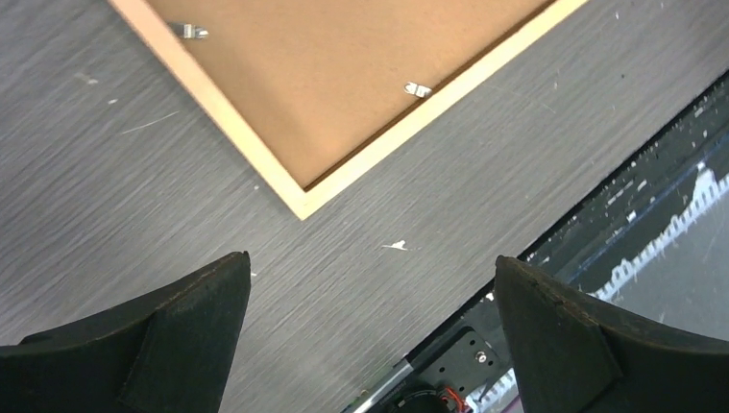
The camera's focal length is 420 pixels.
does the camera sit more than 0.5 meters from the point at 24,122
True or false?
False.
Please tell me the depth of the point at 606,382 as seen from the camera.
0.075 meters.
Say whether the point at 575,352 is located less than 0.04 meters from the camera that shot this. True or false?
False.
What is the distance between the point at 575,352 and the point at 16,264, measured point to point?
0.329 meters.
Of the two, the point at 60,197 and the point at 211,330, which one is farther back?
The point at 60,197.
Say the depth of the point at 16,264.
0.273 meters.
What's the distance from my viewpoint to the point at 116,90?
0.258 meters.
